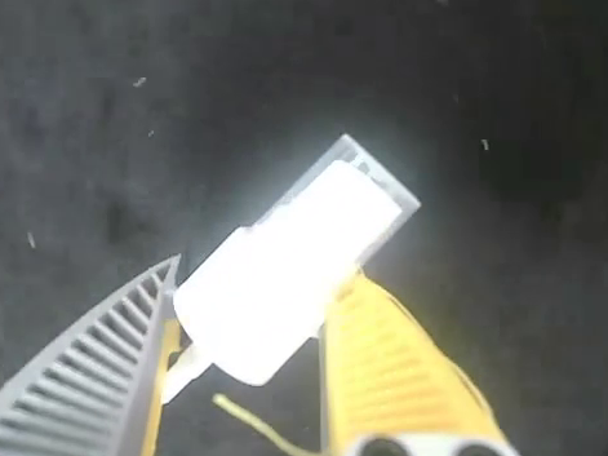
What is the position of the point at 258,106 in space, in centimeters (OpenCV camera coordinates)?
(-0.9, -2.6, 12.2)

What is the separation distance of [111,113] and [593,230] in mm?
112

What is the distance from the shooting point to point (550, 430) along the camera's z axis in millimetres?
170

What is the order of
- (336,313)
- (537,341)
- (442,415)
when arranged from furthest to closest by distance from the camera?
(537,341) > (336,313) > (442,415)

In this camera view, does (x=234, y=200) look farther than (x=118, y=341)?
Yes

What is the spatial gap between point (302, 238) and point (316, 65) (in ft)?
0.12

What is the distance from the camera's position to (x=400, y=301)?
5.81 inches

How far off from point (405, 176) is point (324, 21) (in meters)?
0.04

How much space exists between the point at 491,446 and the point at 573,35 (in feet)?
0.27

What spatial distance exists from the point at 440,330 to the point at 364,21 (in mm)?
79

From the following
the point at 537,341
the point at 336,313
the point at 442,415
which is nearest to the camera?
the point at 442,415

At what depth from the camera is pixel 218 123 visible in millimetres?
123

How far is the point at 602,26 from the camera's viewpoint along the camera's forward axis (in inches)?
4.69

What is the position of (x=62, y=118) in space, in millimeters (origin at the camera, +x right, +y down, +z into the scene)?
(-51, -23, 120)

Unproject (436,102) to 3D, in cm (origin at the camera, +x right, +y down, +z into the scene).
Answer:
(2.8, -2.6, 12.4)

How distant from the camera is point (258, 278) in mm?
112

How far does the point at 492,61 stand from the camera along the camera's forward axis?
12.1cm

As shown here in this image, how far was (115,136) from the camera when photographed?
0.12 meters

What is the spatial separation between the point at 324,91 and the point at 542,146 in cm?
4.9

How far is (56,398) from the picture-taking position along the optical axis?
0.09 meters

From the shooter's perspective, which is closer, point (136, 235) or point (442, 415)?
point (442, 415)

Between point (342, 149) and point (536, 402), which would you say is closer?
point (342, 149)

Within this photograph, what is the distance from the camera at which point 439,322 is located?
151 mm
